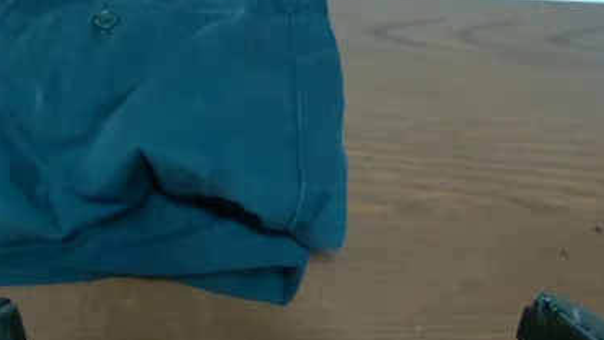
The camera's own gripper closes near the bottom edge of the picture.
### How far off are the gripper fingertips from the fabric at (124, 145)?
6.6 inches

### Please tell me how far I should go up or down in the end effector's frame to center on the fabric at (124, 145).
1.5 inches down

